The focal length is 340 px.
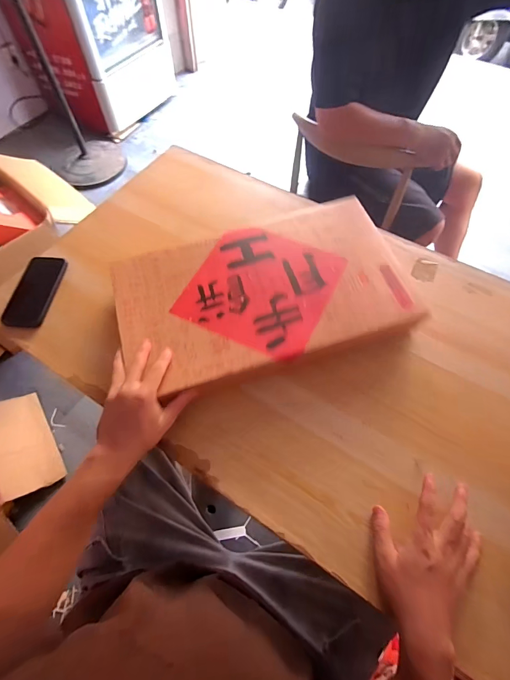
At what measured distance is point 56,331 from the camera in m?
0.62

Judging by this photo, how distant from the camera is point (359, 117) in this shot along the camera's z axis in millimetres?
885

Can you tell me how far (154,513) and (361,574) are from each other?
1.217 feet

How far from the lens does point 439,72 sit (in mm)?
954

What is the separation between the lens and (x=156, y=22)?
82.16 inches

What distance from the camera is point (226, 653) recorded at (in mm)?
360

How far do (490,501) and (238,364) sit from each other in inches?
15.62

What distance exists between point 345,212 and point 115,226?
0.50 meters

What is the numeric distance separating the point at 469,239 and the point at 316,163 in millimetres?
1273

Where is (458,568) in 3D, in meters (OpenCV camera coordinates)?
(0.242, 0.270, 0.408)

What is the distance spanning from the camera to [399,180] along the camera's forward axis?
1046 millimetres

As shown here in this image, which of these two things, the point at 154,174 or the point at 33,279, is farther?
the point at 154,174

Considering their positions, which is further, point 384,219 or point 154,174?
point 384,219

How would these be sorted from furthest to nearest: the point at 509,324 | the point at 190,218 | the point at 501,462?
the point at 190,218, the point at 509,324, the point at 501,462

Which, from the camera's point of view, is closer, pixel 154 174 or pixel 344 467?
pixel 344 467

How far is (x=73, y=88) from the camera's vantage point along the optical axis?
7.032ft

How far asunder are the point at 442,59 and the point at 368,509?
114.2 centimetres

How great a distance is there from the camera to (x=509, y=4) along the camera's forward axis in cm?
88.2

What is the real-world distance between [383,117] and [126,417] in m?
0.92

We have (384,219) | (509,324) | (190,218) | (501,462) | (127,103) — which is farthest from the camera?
(127,103)

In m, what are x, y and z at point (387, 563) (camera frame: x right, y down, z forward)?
(0.160, 0.270, 0.416)

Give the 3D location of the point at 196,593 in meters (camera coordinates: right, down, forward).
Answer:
(-0.078, 0.342, 0.464)

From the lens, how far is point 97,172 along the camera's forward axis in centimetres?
201.9
